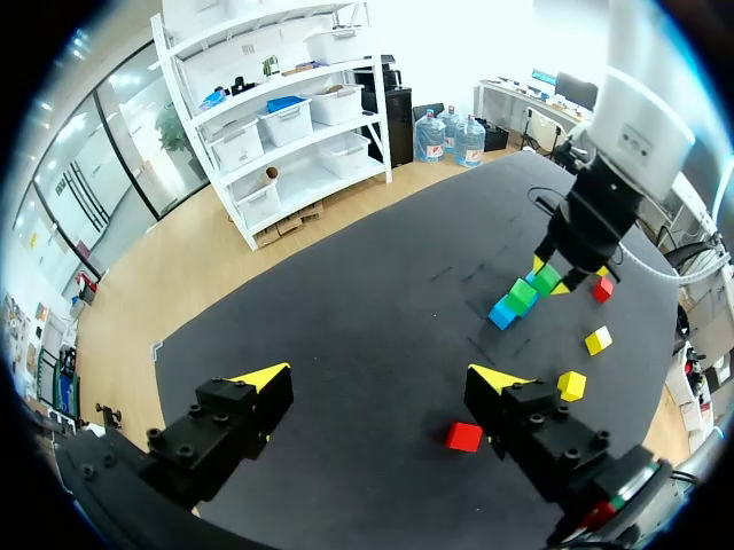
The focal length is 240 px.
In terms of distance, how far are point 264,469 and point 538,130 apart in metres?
2.40

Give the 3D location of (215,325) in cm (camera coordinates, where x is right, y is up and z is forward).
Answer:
(-27.1, -7.7, 33.2)

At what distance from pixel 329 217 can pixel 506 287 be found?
1411 millimetres

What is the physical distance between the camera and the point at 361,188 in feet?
5.70

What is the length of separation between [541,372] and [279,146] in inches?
57.26

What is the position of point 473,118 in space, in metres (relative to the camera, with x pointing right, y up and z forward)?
(0.780, 1.324, 1.540)

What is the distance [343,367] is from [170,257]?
2.20 m

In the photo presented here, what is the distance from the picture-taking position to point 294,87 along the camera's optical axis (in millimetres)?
1191

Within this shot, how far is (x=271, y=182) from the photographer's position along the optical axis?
1.24 m

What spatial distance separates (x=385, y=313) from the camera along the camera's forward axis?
0.33 meters

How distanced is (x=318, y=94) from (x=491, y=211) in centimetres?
140.6

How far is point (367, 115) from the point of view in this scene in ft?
4.28

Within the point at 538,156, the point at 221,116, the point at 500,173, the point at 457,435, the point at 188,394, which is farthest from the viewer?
the point at 221,116

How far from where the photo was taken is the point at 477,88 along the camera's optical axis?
1843 mm

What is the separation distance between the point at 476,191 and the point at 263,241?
4.540ft

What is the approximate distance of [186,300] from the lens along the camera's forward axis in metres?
1.25

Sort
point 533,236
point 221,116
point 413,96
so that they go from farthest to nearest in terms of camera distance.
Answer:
point 413,96
point 221,116
point 533,236

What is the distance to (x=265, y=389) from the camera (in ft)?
0.26

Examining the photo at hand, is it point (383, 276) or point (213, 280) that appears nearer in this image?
point (383, 276)

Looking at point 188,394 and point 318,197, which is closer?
point 188,394

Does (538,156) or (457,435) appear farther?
(538,156)

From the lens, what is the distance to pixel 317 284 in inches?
14.34

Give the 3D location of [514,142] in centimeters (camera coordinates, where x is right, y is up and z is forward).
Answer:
(163.4, 164.7, 220.6)
